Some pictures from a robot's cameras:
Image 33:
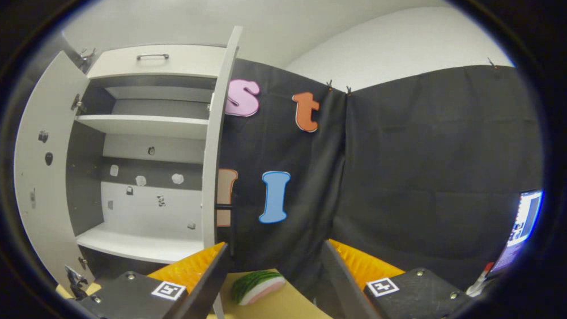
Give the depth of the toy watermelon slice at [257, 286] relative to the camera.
58.4 centimeters

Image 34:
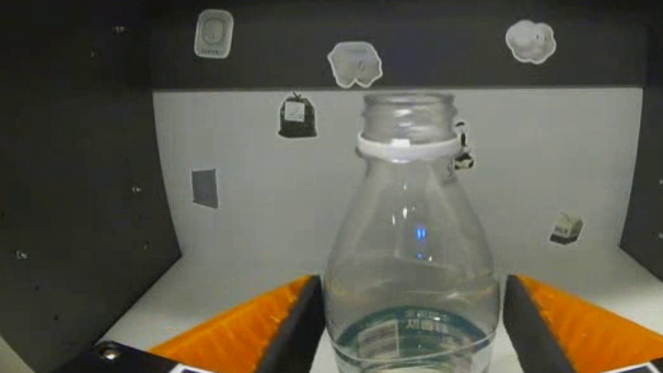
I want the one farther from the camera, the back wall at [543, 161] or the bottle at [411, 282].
the back wall

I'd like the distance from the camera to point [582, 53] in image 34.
28.3 centimeters

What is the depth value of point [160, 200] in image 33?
51.2 centimeters

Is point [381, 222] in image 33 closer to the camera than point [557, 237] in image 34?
no

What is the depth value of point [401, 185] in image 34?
11.8 centimeters

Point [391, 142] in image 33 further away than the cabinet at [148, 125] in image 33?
yes

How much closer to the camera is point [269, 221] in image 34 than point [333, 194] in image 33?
48.0 centimeters

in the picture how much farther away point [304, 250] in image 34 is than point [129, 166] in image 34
6.2 centimeters

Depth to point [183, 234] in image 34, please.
41.9 centimeters

